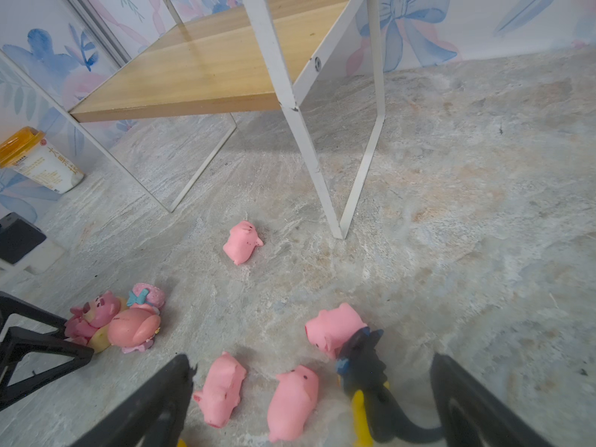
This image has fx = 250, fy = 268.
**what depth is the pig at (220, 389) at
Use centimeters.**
20 cm

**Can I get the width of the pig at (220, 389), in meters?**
0.03 m

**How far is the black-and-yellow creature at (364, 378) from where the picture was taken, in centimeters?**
16 cm

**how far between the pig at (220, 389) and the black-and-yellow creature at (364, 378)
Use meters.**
0.12 m

